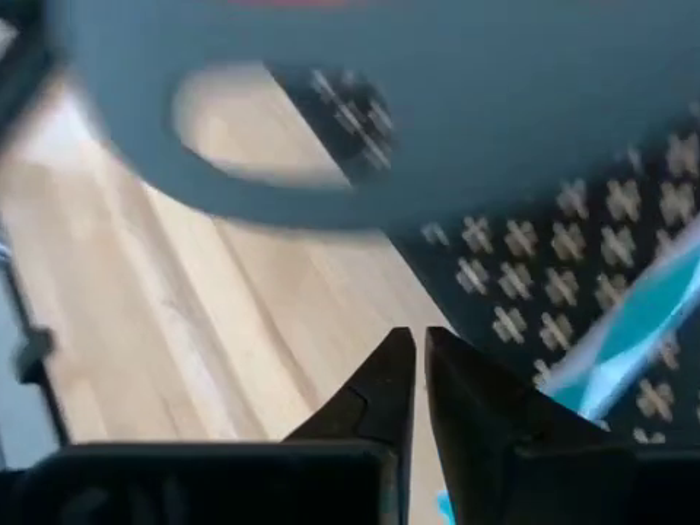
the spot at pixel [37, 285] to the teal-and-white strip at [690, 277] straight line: 51.8 cm
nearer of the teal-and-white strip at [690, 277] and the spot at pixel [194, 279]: the teal-and-white strip at [690, 277]
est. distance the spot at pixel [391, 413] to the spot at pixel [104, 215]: 42.3 cm
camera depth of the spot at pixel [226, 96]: 36.4 cm
